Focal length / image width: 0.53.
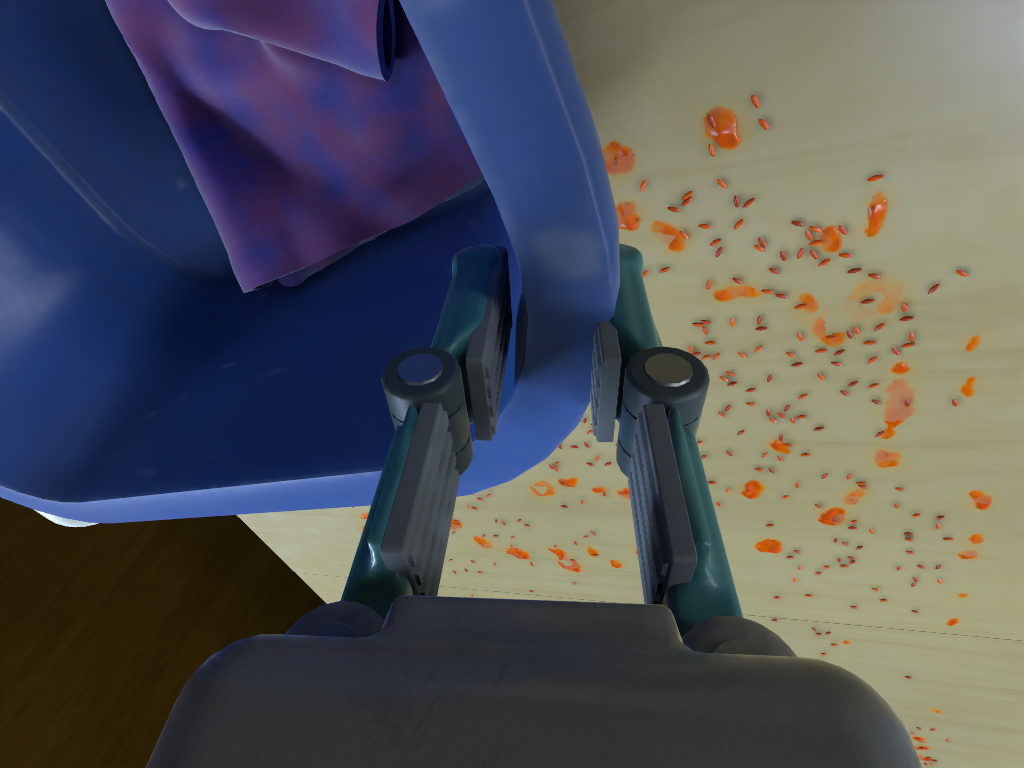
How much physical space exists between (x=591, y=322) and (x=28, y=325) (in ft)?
1.076

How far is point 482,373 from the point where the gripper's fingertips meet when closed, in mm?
32

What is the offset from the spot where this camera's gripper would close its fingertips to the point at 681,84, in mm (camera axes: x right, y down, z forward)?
(57, -99, 79)

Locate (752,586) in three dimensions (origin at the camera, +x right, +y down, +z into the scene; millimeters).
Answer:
(188, 158, 437)

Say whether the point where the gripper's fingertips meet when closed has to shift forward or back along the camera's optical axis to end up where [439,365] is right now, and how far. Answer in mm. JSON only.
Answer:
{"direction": "back", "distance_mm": 31}

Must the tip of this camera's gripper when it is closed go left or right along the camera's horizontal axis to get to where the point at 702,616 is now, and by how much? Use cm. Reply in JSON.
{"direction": "right", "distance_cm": 1.8}

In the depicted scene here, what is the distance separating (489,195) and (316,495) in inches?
5.83

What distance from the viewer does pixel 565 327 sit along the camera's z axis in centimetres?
11.7

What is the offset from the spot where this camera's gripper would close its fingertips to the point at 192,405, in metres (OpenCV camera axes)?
(-0.160, 0.026, 0.130)

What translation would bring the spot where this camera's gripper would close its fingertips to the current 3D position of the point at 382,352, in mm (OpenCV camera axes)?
(-58, 3, 81)

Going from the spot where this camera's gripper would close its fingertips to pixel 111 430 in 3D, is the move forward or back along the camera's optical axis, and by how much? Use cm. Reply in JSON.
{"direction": "forward", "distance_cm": 14.9}

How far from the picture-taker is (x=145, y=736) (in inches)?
61.86

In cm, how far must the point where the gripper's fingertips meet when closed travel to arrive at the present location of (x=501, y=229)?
9.3

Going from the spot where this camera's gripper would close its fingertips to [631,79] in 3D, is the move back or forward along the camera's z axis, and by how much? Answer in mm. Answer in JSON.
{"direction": "forward", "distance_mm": 82}

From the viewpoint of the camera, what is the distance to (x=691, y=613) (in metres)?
0.077

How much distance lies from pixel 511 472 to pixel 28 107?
33.3cm

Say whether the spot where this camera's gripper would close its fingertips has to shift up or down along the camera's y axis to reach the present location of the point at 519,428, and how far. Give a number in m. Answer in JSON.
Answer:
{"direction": "down", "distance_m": 0.027}

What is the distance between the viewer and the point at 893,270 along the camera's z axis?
0.242 m

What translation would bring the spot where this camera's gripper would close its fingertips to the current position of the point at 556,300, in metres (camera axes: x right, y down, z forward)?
(0.001, -0.001, -0.022)

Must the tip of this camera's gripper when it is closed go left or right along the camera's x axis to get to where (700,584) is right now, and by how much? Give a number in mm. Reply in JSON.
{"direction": "right", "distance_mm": 18}
